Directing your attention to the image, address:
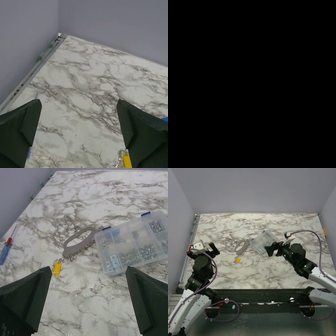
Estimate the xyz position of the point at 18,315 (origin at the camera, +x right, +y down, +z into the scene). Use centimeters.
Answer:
(-4.2, 4.1, 9.1)

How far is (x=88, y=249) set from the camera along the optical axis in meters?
0.439

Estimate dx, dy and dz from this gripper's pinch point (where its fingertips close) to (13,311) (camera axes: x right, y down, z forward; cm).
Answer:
(-4.7, 1.6, -6.4)

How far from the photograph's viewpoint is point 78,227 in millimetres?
502

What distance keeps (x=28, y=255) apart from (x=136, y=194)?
0.456m

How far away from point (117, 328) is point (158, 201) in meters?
0.398

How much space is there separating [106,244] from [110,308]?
173 mm

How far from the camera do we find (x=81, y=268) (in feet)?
1.361

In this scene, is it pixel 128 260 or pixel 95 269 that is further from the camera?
pixel 95 269

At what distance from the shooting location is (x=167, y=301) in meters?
0.065

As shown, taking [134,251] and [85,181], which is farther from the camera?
[85,181]

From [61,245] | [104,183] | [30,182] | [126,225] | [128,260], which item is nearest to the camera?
[128,260]

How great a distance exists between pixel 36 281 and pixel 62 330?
292 millimetres

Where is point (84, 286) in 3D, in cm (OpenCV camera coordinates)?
(0.2, 9.6, 38.6)

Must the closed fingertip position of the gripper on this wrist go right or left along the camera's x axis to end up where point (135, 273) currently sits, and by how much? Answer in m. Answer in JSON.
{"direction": "right", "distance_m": 0.041}

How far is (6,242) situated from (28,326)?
568 mm

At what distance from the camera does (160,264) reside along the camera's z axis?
33.5 centimetres

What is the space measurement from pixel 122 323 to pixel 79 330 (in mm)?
107

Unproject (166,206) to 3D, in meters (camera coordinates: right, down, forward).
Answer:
(0.256, -0.141, 0.406)

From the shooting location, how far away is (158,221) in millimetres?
352

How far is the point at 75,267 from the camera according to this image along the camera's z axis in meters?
0.426

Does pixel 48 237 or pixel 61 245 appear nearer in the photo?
pixel 61 245

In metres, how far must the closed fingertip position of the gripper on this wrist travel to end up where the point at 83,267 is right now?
0.266

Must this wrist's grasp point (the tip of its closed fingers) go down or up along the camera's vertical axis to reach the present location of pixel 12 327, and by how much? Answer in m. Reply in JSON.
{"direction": "down", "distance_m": 0.025}

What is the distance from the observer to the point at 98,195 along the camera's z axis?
54.6 centimetres

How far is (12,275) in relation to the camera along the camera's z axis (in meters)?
0.511

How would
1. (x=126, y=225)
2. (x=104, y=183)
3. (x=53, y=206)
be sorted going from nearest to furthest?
(x=126, y=225) → (x=104, y=183) → (x=53, y=206)
